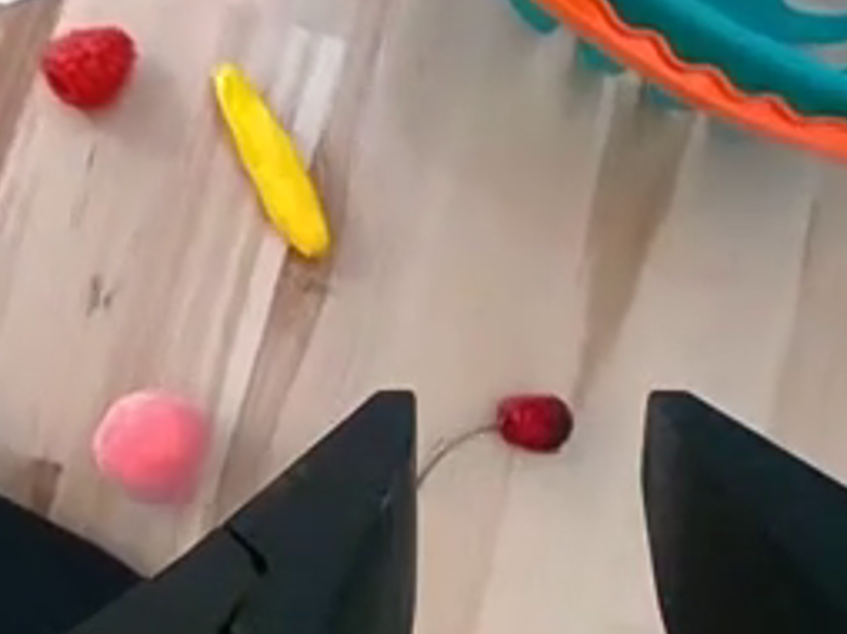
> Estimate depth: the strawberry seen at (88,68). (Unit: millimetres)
319
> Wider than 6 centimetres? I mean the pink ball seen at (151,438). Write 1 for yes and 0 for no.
0
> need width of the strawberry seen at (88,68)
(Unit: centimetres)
2.6
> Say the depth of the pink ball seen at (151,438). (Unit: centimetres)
30.4
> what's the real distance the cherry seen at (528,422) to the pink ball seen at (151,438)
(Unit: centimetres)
11.5
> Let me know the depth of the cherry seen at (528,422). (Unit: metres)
0.342
